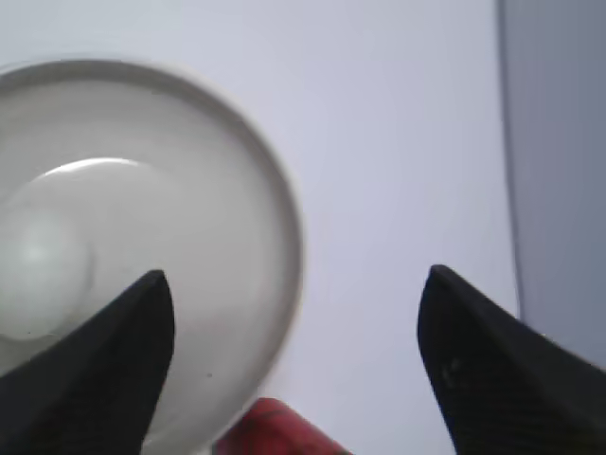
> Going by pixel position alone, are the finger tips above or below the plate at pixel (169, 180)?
The finger tips appear below the plate at pixel (169, 180) in the frame.
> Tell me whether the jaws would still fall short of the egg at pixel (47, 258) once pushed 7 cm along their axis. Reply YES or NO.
YES
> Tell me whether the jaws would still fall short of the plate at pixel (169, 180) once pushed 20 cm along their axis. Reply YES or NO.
NO
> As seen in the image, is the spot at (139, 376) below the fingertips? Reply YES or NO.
YES.
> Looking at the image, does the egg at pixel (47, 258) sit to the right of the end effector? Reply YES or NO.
NO
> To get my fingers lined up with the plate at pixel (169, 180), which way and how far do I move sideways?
My estimate is 2.8 in to the left.
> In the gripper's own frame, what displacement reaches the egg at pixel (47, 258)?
The gripper should go 4.8 in to the left, 1.7 in down and 4.1 in forward.
